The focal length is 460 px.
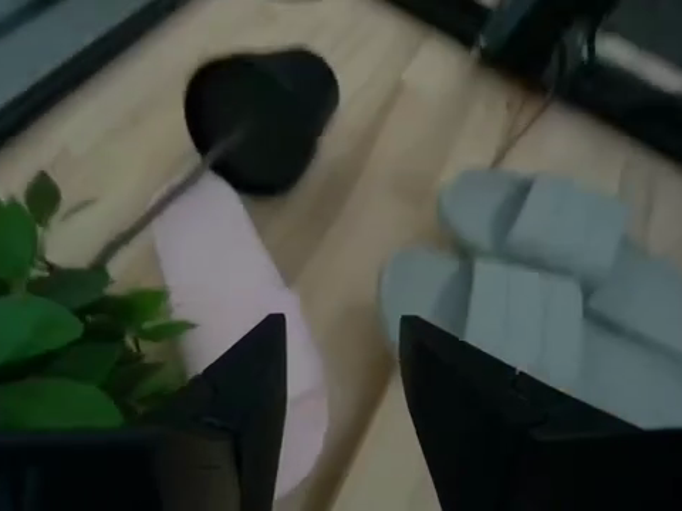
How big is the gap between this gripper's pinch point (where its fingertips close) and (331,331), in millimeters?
278

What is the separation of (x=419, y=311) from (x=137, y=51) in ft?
1.286

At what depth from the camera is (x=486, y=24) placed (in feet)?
2.007

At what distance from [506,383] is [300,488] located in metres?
0.293

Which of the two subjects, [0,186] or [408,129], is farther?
[408,129]

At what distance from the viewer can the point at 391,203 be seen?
0.463m

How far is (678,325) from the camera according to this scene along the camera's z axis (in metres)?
0.381

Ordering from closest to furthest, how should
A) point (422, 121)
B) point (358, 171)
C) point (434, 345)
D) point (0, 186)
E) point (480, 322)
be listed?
1. point (434, 345)
2. point (480, 322)
3. point (0, 186)
4. point (358, 171)
5. point (422, 121)

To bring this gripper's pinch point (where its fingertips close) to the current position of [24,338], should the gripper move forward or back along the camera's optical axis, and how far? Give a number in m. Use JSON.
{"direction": "forward", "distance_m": 0.039}

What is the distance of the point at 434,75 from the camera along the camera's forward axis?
0.571m

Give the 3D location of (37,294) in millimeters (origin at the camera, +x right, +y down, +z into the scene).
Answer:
(-122, 16, 175)

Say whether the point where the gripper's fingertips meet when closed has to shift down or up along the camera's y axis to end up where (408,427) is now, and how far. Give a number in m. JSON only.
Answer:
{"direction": "down", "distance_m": 0.098}

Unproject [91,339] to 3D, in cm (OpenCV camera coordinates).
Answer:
(-10.4, 3.5, 18.3)

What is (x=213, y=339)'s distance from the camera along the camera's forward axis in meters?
0.292

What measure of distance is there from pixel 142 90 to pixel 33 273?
31.5 centimetres

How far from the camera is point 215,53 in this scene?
49.3 cm

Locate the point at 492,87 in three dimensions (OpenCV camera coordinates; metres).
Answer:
(0.187, -0.210, 0.590)

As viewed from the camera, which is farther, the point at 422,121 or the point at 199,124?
the point at 422,121

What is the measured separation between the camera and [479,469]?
0.070 m

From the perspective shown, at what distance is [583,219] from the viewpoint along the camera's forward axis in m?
0.369

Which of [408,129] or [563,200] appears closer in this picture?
[563,200]

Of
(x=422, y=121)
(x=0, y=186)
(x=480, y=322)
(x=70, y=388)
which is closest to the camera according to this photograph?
(x=70, y=388)

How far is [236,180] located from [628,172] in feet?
1.555

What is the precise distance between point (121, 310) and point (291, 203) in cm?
24.2

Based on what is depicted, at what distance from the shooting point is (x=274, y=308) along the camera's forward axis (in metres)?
0.315

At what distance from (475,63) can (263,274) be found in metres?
0.426

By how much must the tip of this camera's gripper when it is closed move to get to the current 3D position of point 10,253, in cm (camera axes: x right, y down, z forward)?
(-13.1, -2.1, 6.0)
